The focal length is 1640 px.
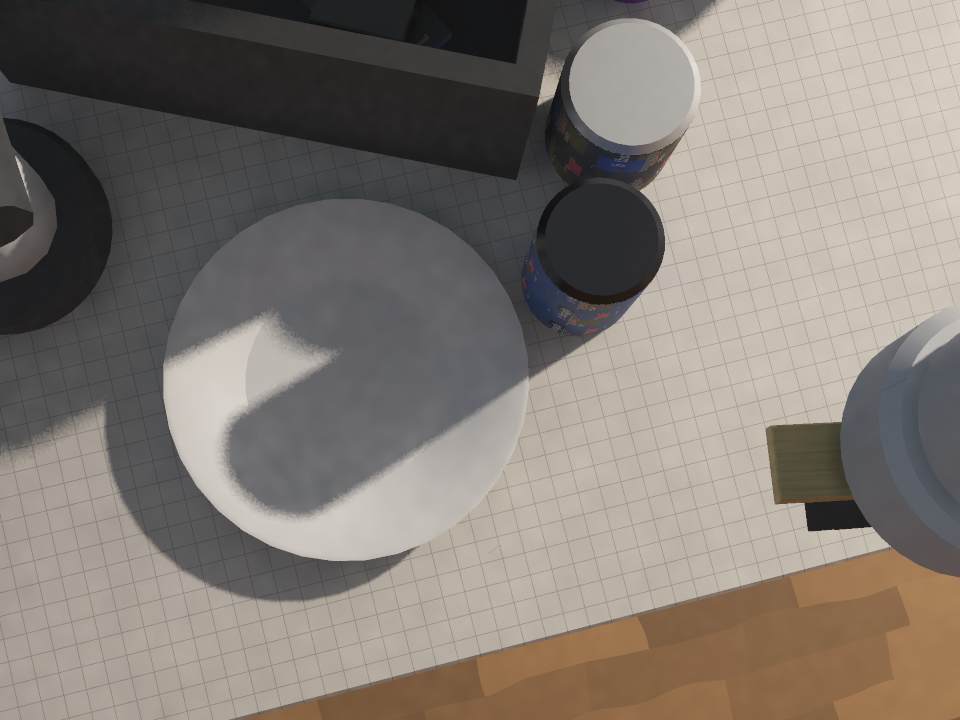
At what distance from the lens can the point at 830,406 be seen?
94.9 cm

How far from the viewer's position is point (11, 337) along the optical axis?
933 millimetres

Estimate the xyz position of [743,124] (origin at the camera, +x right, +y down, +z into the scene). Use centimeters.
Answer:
(15.6, -13.9, 96.8)

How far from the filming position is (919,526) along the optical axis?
44.9 centimetres

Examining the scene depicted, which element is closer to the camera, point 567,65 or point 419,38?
point 567,65

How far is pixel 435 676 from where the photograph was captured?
1.646 metres

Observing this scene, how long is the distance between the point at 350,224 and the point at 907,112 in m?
0.338

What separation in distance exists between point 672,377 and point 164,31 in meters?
0.349

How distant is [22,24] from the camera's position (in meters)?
0.831

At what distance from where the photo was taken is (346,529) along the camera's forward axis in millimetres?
913

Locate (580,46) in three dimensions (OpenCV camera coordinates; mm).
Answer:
(53, -164, 856)

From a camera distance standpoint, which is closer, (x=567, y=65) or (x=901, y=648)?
(x=567, y=65)

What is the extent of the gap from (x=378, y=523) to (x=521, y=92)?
0.869ft

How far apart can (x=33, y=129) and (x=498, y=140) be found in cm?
26.2

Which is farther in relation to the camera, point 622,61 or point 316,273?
point 316,273

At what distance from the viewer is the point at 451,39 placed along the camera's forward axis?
0.964 metres

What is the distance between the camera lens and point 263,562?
0.923 metres
